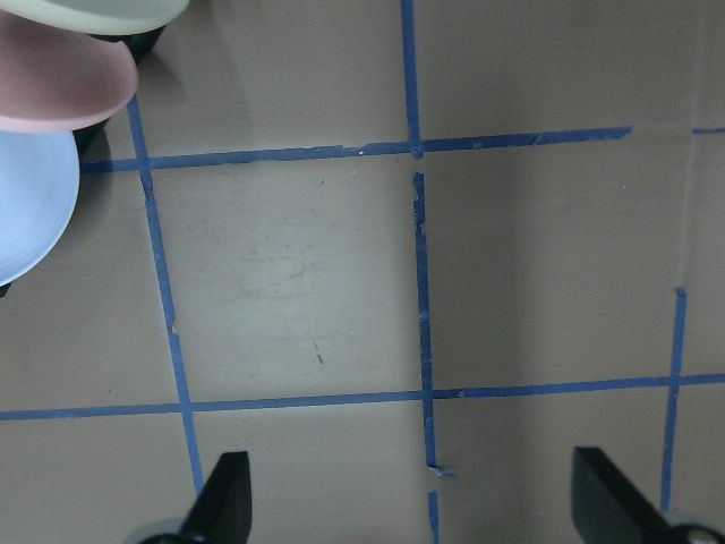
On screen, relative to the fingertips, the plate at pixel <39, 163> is higher.
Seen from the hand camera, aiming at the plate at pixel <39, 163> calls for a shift up.
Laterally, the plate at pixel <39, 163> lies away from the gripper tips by 28.6 cm to the left.
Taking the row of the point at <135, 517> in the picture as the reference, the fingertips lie above it.
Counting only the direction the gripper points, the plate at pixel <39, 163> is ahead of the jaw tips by 28.9 cm.
